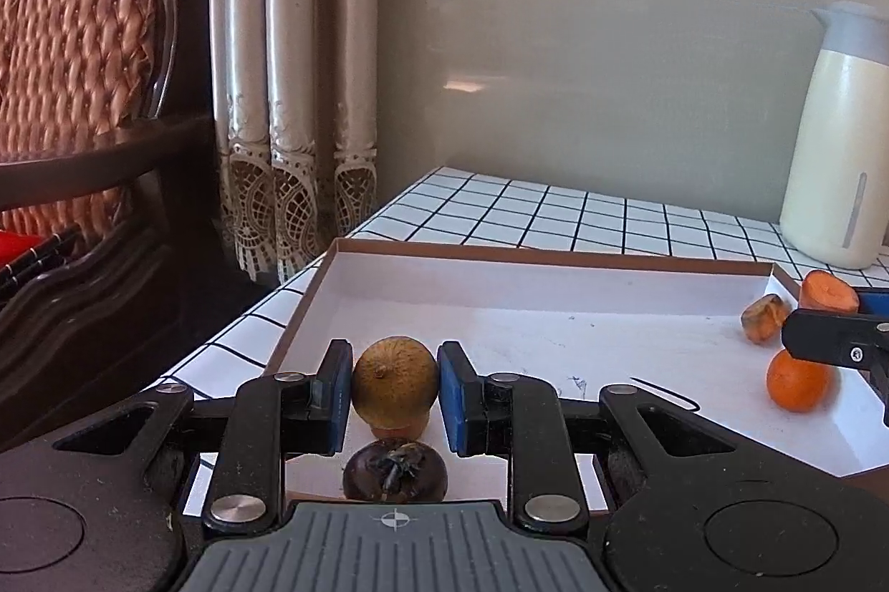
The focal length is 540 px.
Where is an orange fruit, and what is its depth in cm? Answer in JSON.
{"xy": [796, 385], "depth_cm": 23.4}
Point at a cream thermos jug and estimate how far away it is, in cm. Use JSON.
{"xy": [852, 132], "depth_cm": 37.4}
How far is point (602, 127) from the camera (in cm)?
60.8
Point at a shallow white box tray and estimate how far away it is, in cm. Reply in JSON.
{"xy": [584, 323], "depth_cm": 34.3}
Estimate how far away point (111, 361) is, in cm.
59.6
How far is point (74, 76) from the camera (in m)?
0.711
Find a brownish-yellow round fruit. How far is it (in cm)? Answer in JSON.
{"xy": [394, 375], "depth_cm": 13.1}
